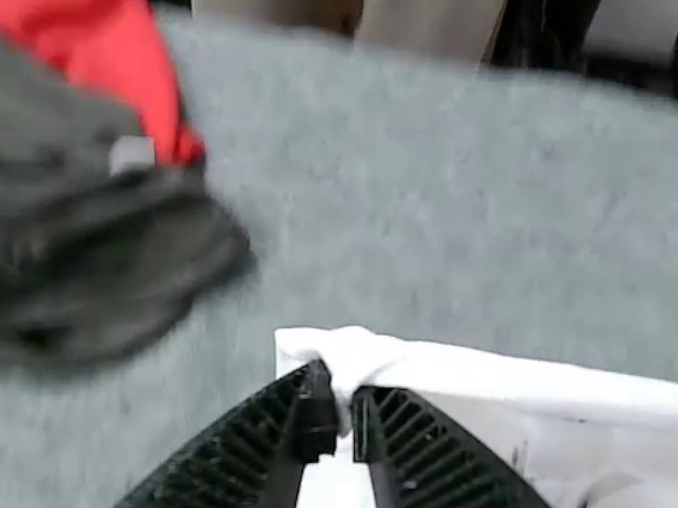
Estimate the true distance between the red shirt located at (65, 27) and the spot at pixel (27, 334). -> The 3D distance between the red shirt located at (65, 27) and the spot at pixel (27, 334) comes to 18.9 cm.
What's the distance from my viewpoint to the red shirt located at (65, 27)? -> Looking through the camera, the red shirt located at (65, 27) is about 36.2 cm away.
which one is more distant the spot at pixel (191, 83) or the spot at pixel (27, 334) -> Seen from the camera, of the spot at pixel (191, 83) and the spot at pixel (27, 334) the further one is the spot at pixel (191, 83).
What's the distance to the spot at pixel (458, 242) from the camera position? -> Seen from the camera, the spot at pixel (458, 242) lies at a depth of 32.3 cm.
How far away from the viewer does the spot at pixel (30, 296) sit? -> The distance from the camera to the spot at pixel (30, 296) is 26.4 cm.
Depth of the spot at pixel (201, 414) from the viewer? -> The spot at pixel (201, 414) sits 25.4 cm from the camera.
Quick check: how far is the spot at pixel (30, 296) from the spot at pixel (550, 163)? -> A straight line from the spot at pixel (30, 296) to the spot at pixel (550, 163) would be 27.8 cm long.
